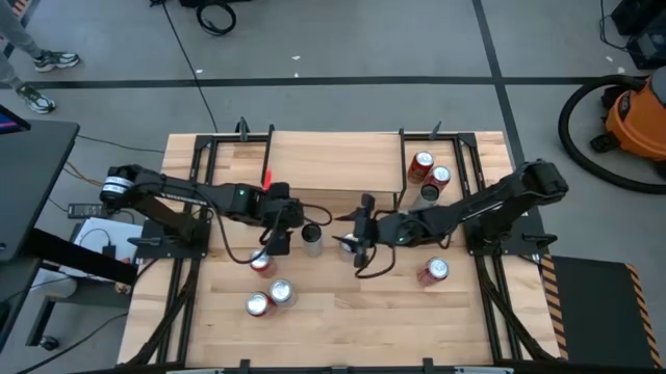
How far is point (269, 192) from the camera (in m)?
0.865
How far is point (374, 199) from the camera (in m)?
0.835
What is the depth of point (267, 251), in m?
0.833
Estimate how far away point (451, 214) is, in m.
0.724
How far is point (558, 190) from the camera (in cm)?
66.3
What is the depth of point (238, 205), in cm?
68.3
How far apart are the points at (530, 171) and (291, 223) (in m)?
0.517
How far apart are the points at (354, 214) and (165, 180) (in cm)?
42.6
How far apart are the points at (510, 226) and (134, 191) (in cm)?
89.5
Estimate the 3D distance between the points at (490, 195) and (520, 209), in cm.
14.7
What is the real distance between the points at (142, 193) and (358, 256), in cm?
47.9
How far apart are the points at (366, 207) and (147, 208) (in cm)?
51.3
